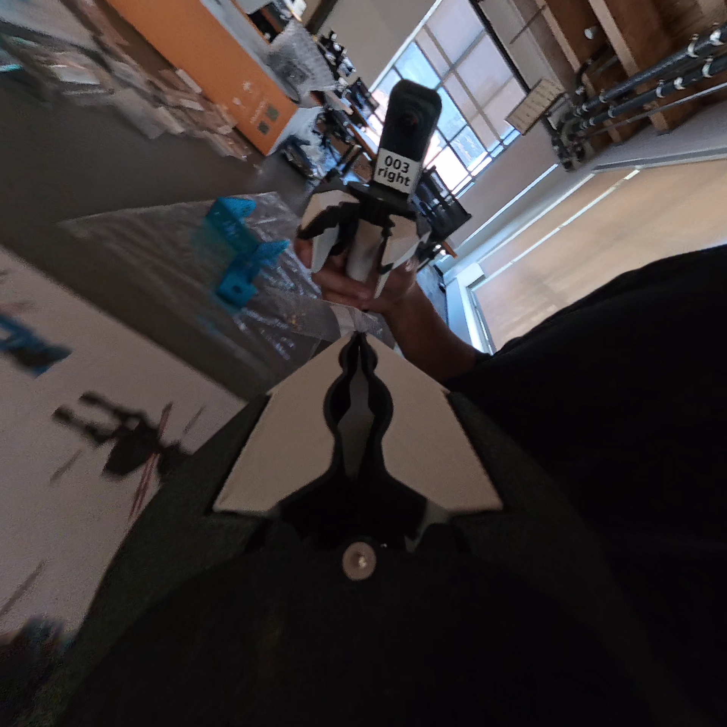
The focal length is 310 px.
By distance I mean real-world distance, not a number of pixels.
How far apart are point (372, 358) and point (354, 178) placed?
5572 millimetres

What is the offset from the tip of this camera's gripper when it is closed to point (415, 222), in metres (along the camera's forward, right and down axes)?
(0.107, 0.044, -0.106)

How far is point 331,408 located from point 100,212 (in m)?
0.237

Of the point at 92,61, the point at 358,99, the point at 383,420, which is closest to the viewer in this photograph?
the point at 383,420

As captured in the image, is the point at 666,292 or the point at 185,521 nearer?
the point at 185,521

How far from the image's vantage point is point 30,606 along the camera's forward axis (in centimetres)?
10.1

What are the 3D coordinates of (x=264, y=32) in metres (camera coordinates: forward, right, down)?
(2.320, -0.750, -2.519)

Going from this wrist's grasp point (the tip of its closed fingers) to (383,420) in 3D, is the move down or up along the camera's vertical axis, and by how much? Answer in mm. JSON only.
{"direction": "down", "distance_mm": 34}

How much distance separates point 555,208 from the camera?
4.523 meters

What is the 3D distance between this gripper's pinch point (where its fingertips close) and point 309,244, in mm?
141

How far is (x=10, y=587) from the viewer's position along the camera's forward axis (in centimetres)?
10.1

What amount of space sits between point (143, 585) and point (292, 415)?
0.148ft

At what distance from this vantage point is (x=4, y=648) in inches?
3.69

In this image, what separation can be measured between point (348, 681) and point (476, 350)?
428mm

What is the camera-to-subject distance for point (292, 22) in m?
0.611

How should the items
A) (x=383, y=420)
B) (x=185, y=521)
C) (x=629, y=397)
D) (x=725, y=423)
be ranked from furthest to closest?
(x=629, y=397)
(x=725, y=423)
(x=383, y=420)
(x=185, y=521)

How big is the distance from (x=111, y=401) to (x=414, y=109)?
297 mm

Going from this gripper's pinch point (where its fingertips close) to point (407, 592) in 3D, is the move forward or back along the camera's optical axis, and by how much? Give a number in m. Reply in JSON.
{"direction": "back", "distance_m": 0.105}

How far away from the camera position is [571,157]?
15.369 ft

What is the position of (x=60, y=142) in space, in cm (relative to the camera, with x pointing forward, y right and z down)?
(21.6, -21.4, -15.6)

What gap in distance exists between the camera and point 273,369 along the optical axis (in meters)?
0.246

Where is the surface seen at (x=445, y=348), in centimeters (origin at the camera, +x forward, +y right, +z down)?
(40.2, 10.8, -1.9)

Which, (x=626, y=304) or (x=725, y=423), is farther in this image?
(x=626, y=304)

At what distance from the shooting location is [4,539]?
105 mm

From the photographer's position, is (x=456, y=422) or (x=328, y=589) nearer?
(x=328, y=589)

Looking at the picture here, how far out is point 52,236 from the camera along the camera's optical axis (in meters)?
0.176

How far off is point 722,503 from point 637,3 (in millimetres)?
5246
